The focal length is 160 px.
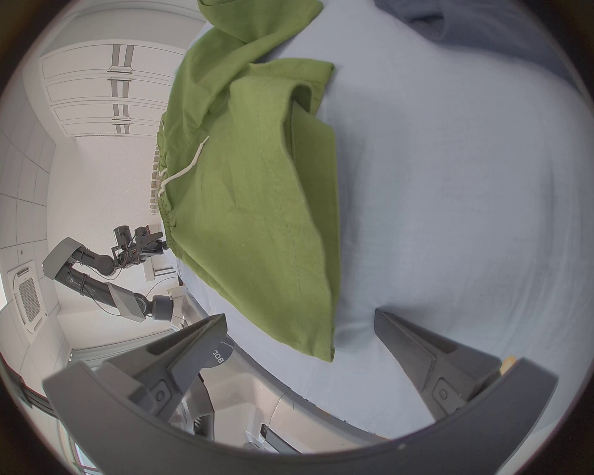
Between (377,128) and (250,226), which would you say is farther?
(250,226)

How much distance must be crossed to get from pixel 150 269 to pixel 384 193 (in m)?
3.591

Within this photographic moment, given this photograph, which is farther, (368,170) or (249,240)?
(249,240)

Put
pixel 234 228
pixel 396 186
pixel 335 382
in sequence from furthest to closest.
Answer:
1. pixel 234 228
2. pixel 335 382
3. pixel 396 186

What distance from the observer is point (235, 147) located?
143mm

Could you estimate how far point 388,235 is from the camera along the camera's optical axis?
0.233 feet

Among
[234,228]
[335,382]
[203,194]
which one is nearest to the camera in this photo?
[335,382]

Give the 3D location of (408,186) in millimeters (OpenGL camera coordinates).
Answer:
(51, 23, -61)

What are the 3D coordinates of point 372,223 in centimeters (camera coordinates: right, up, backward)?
(3.8, 0.7, -7.6)

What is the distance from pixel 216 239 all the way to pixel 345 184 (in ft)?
0.515

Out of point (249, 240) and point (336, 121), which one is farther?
point (249, 240)

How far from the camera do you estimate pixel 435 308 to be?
0.182 feet

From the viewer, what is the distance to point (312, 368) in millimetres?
121

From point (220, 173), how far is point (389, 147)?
0.564 ft

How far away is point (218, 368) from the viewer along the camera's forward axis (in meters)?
0.200

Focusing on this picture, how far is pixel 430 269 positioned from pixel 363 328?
0.055 metres

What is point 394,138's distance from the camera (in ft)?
0.203

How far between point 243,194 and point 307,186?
7.4cm

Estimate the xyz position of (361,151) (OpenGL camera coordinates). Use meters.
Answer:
(0.034, 0.045, -0.074)

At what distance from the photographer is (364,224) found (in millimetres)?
79

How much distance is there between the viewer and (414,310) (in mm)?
64

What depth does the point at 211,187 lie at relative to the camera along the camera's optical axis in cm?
18.6
